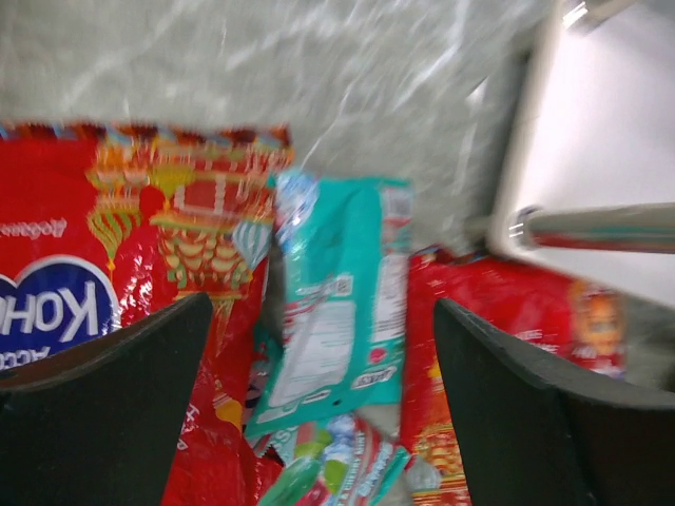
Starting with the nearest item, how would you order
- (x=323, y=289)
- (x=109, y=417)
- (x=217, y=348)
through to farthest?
(x=109, y=417)
(x=217, y=348)
(x=323, y=289)

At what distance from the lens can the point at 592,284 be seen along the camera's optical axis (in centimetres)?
31.3

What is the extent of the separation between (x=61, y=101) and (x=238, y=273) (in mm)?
155

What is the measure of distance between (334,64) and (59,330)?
24.1 cm

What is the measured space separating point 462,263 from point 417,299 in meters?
0.043

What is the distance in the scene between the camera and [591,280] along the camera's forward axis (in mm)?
304

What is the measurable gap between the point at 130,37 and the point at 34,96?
0.067m

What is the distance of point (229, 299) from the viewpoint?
0.727 feet

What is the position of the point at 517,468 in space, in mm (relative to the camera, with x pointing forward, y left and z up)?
(80, -36, -42)

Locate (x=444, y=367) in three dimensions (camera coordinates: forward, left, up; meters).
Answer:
(0.134, -0.035, -0.036)

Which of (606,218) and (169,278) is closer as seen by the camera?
(169,278)

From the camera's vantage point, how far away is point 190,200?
0.204 meters

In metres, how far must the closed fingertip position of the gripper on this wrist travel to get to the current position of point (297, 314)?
0.077

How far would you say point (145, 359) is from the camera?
0.101 m

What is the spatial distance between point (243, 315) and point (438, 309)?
0.123 m

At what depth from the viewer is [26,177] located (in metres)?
0.200

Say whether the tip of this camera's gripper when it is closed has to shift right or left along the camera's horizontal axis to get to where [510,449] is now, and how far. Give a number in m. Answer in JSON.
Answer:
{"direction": "right", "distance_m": 0.041}

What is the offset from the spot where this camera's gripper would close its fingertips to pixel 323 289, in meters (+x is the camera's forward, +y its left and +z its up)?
(0.092, 0.002, -0.002)

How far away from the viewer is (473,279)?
288 mm

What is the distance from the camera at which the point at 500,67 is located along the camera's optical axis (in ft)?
1.122

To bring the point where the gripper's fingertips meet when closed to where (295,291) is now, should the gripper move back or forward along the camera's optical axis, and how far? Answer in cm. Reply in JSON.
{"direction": "forward", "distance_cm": 7.3}

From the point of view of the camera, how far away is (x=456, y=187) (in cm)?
33.4

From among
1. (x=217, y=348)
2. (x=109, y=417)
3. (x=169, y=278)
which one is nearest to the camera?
(x=109, y=417)

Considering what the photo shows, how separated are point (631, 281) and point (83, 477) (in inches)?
14.28

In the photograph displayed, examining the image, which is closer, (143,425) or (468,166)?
(143,425)

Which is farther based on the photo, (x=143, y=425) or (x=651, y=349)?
(x=651, y=349)

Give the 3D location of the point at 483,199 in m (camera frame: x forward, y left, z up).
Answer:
(0.343, -0.123, 0.047)
